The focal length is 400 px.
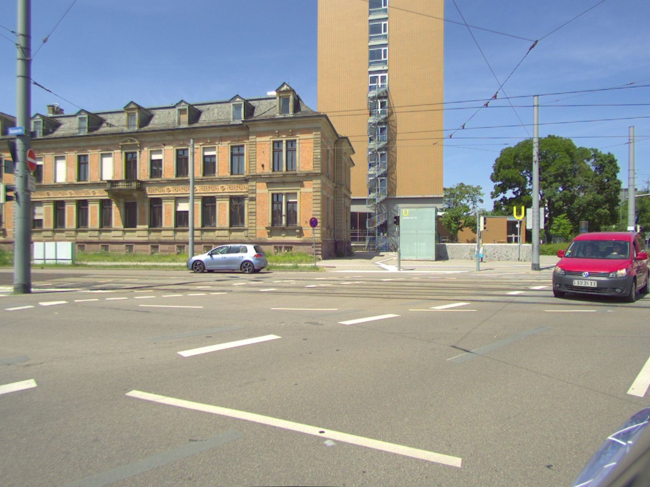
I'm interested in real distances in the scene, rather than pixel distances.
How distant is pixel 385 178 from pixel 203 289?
157ft

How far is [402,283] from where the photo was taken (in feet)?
47.7

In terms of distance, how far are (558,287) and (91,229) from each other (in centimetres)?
3713

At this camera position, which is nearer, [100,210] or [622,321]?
[622,321]

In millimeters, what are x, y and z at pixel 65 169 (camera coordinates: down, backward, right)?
(-6685, -36406, -24510)

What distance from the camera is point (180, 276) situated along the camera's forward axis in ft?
59.4

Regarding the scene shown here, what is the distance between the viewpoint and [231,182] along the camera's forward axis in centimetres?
3343

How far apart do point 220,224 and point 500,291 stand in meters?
25.6

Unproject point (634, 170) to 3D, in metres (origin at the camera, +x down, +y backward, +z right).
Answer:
(-5.66, -34.11, 24.75)

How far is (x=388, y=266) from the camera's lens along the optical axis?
25.8 metres

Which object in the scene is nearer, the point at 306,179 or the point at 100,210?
the point at 306,179

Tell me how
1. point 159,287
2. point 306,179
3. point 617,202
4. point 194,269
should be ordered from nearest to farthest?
point 159,287 < point 194,269 < point 306,179 < point 617,202

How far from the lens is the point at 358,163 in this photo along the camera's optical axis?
58.6 metres

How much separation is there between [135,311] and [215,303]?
1.83 m

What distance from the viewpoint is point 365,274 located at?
19.1 m

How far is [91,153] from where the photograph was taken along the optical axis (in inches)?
1413

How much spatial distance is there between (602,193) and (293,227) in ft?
190

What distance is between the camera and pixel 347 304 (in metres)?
9.38

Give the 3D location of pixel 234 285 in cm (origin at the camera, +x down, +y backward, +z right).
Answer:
(142, -1395, -319)

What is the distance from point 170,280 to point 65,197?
2815 cm

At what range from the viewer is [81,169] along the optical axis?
1429 inches

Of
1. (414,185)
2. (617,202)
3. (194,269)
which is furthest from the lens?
(617,202)

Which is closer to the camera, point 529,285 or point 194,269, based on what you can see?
point 529,285
